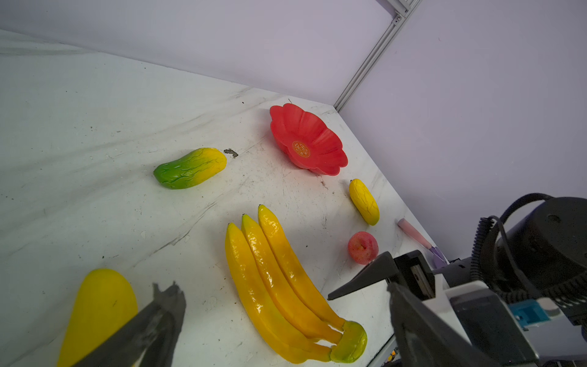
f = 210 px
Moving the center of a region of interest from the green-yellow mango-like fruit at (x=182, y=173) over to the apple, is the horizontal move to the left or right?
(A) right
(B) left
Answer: (A) right
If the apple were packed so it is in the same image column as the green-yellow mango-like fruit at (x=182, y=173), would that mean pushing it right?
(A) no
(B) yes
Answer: (A) no
